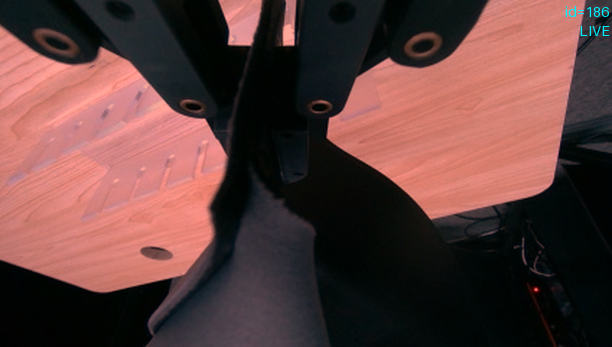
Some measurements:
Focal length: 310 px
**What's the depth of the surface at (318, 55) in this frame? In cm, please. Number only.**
5.9

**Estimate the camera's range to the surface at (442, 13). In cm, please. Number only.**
5.1

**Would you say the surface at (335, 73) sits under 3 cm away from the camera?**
No.

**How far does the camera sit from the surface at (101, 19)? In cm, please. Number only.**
5.1

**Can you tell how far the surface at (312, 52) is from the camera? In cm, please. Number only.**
5.8

